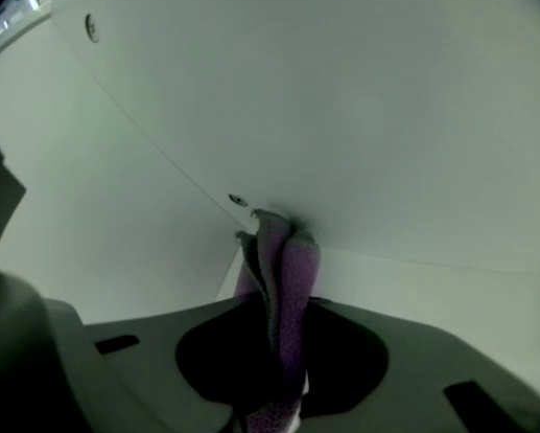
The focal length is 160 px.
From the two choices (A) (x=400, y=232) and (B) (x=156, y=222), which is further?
(B) (x=156, y=222)

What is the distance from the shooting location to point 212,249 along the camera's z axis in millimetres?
143

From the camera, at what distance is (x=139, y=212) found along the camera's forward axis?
0.295 ft

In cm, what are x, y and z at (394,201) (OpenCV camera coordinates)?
(5.5, -0.7, 5.8)

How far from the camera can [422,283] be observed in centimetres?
7.2

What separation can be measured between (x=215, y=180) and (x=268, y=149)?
5.7cm

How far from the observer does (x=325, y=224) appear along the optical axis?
9.9cm

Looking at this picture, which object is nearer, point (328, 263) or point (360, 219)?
point (360, 219)

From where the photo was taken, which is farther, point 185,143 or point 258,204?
point 258,204

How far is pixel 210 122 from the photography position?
6.4 cm

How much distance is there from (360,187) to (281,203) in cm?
5.0

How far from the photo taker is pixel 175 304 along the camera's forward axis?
0.114 metres

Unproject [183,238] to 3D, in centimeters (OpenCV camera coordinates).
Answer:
(-7.0, 1.8, 11.9)

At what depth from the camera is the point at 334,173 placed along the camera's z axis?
0.061 m

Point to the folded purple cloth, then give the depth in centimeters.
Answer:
(288, 270), 8.8 centimeters

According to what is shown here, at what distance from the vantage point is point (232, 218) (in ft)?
0.519

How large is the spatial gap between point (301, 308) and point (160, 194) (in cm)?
11.9
